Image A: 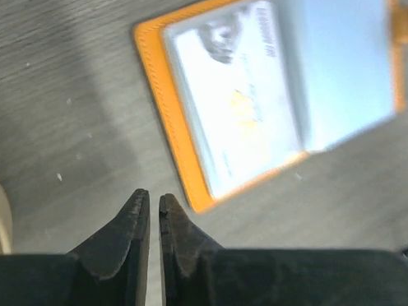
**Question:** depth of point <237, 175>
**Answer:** Roughly 7.9 in

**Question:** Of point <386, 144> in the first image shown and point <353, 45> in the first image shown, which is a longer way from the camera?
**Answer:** Point <386, 144> in the first image shown

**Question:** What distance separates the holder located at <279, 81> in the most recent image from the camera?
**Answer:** Roughly 7.7 in

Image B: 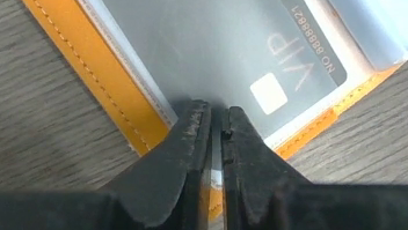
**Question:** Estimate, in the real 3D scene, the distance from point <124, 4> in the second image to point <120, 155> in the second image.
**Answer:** Roughly 1.8 in

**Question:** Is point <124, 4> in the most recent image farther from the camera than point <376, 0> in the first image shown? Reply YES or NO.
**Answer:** NO

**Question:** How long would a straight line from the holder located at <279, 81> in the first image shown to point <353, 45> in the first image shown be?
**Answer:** Roughly 2.0 in

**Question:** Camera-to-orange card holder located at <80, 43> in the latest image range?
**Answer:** Roughly 5.6 in

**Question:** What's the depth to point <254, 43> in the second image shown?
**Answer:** Roughly 6.0 in

